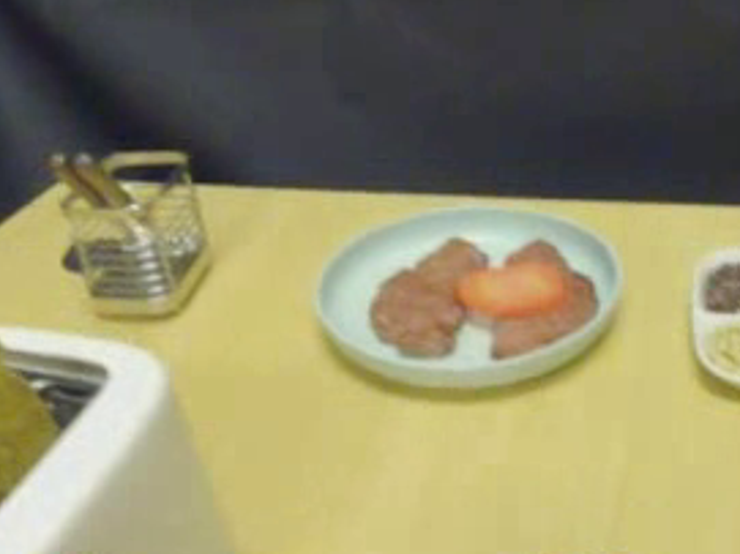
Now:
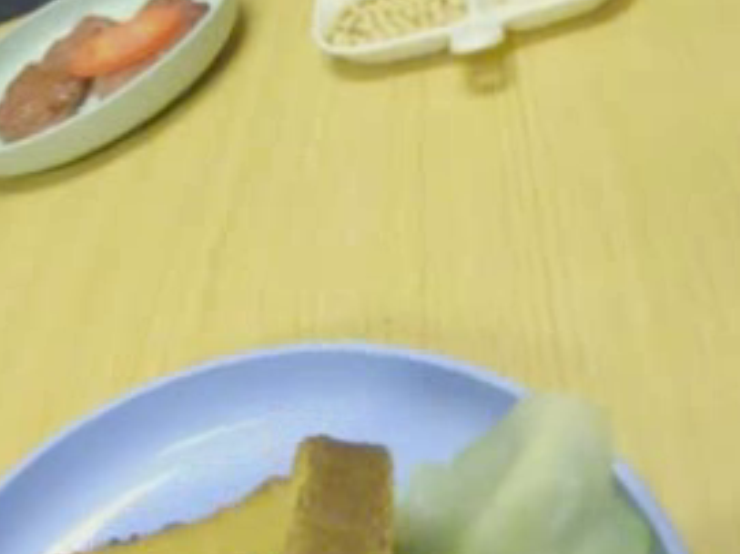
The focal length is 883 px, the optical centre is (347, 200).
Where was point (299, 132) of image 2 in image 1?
[673, 431]
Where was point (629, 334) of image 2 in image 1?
out of view
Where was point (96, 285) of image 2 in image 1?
[501, 522]
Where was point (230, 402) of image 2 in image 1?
out of view
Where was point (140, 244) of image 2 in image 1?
[540, 495]
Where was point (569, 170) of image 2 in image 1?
out of view
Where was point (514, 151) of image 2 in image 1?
out of view
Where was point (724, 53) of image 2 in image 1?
out of view
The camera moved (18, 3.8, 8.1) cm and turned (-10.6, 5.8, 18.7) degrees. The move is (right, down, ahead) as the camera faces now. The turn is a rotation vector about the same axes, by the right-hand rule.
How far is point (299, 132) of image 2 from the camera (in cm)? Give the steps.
Same point in image 1: (673, 431)
Lens distortion: too large to triangulate
Estimated depth: about 39.9 cm
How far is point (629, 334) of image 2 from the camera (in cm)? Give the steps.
Same point in image 1: out of view, so can't triangulate
Estimated depth: about 24.7 cm
